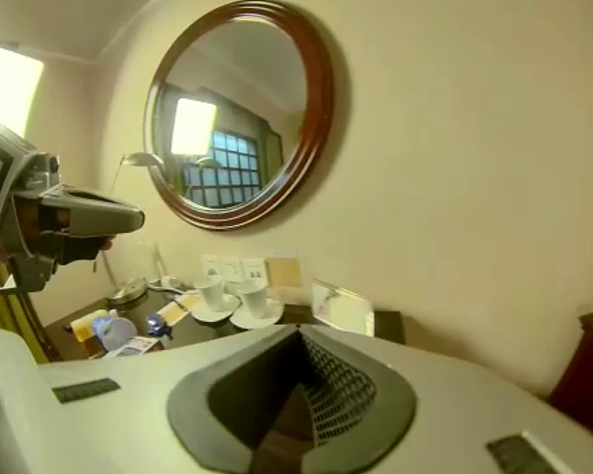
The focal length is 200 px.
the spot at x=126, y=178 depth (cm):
79.2
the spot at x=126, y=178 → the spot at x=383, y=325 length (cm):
119.7
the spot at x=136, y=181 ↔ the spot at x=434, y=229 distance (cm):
112.2
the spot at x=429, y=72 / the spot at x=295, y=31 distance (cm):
36.4
